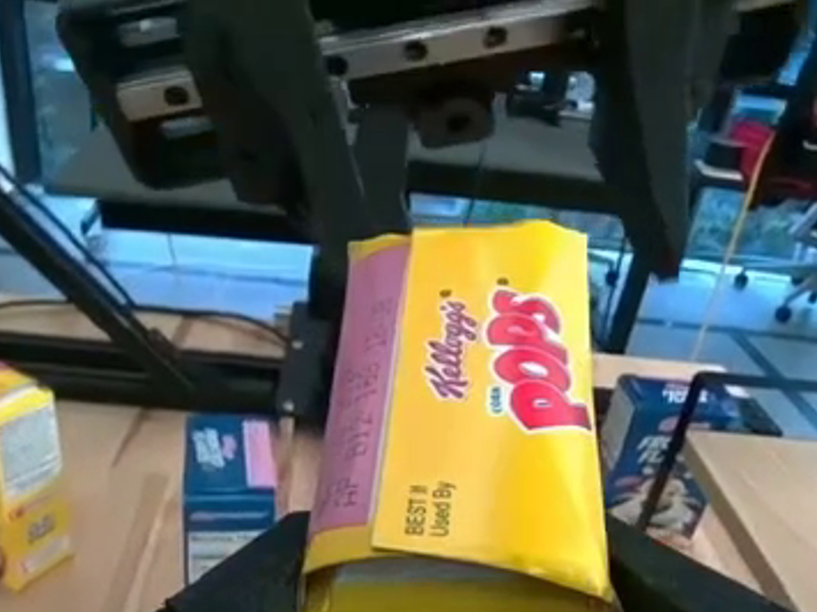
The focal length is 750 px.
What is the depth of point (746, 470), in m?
0.364
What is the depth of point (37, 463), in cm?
40.4
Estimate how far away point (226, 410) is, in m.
0.614
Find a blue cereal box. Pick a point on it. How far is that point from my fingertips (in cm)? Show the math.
Where the fingertips would meet: at (451, 539), depth ≈ 10.9 cm
Blue cereal box: at (231, 482), depth ≈ 34.8 cm
Forward = object depth - fingertip depth = 34.8 - 10.9 = 23.9 cm
Right of the fingertips ≈ -7.9 cm
Down from the fingertips ≈ 1.4 cm
Straight-line distance = sqrt(forward^2 + right^2 + down^2) = sqrt(23.9^2 + (-7.9)^2 + 1.4^2) = 25.2 cm
